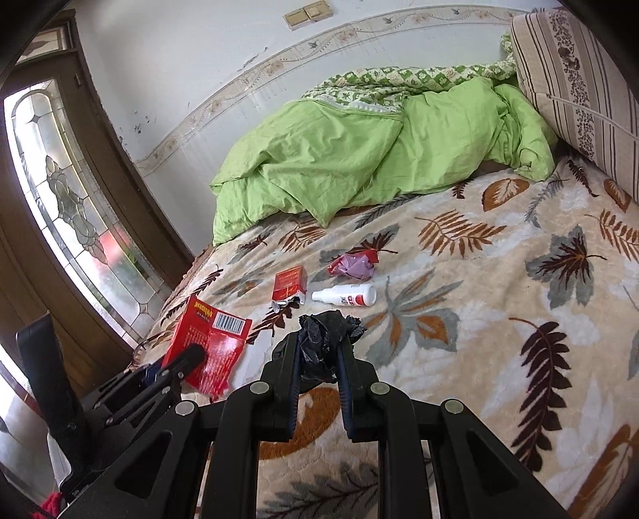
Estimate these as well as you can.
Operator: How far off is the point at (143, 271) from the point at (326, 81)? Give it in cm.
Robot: ~107 centimeters.
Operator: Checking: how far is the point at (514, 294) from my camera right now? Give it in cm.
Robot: ~22 centimeters.
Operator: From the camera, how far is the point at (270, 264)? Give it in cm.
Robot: ~55 centimeters.
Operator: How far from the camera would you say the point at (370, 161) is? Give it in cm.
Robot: ~52 centimeters.
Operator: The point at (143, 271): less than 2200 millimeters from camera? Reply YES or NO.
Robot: YES.
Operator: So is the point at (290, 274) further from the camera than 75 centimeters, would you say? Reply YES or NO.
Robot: NO.
